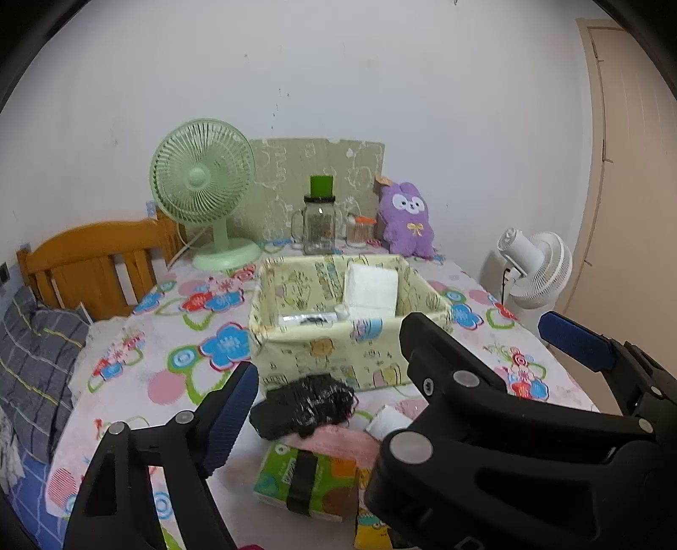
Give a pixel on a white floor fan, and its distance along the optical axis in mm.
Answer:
[533, 270], 678 mm

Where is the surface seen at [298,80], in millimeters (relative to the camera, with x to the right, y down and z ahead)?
(-108, -551, 490)

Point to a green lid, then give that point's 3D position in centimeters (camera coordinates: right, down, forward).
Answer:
(321, 187), at (-4.3, -23.7, 53.4)

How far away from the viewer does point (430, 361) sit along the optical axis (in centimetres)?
7.4

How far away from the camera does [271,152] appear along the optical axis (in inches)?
23.04

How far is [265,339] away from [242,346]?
14.8cm

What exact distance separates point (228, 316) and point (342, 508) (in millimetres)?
321

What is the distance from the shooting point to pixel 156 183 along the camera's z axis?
37.6cm

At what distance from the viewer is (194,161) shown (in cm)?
36.7

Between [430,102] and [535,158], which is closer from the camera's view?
[430,102]

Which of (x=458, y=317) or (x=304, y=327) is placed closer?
(x=304, y=327)

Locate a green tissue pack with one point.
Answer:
(304, 479)

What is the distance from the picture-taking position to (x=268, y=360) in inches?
8.53

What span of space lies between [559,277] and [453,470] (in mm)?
854

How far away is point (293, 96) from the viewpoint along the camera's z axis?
1.687 ft

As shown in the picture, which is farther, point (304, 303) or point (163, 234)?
point (163, 234)

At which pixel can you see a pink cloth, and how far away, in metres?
(339,440), 0.210 metres

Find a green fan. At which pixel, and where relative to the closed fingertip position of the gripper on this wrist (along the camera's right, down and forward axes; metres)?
(202, 190), offset (-0.252, -0.226, 0.269)

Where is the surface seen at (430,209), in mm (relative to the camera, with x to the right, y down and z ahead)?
(275, -266, 739)

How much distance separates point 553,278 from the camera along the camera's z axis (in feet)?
1.95

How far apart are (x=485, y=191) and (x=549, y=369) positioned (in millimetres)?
663

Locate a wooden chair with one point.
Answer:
(93, 262)

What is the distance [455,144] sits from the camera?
0.64m
